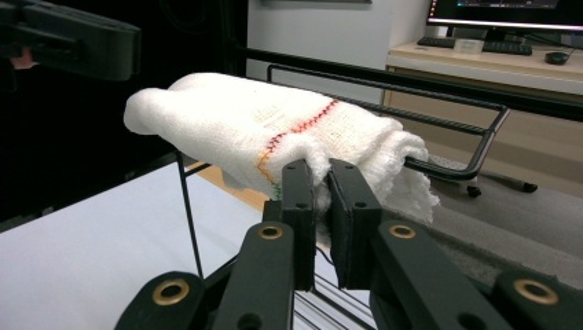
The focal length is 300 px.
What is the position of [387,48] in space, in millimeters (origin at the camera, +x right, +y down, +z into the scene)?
(401, -484, 1242)

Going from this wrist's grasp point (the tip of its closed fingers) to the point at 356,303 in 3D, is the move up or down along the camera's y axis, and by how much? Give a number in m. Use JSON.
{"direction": "down", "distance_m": 0.160}

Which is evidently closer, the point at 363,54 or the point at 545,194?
the point at 363,54

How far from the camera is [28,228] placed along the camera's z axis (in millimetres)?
456

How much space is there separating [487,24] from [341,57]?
0.67 meters

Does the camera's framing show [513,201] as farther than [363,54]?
Yes

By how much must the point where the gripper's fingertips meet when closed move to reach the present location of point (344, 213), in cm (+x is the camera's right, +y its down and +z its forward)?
(0.5, 0.6, -3.6)

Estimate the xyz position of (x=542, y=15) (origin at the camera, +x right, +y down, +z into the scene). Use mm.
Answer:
(1028, -609, 1216)

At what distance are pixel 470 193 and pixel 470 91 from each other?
946 millimetres

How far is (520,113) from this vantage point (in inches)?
42.41

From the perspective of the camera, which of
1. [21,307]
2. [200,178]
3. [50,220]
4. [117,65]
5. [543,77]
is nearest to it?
[117,65]

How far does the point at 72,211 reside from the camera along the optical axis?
49.5 centimetres

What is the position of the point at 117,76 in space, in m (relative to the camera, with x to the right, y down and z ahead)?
(-0.083, -0.042, 0.142)

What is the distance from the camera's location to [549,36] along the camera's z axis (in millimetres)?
1266

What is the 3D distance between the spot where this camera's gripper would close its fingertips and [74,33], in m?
0.12

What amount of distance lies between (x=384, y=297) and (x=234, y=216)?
1.452 feet

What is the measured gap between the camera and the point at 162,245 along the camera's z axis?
0.43 meters

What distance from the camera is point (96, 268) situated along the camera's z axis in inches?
15.55

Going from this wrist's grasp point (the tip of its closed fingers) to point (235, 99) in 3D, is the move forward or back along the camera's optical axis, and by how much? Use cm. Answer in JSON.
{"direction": "forward", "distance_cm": 4.9}

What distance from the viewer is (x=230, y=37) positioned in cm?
139.5

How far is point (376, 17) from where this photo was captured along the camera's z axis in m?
1.23

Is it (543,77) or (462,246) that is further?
(462,246)

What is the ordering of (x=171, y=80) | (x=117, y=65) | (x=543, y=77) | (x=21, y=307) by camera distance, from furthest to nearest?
1. (x=171, y=80)
2. (x=543, y=77)
3. (x=21, y=307)
4. (x=117, y=65)

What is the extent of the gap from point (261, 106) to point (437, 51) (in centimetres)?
130.6

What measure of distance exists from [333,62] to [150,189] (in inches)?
32.29

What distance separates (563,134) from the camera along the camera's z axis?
1023 millimetres

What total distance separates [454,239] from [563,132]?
1.862 ft
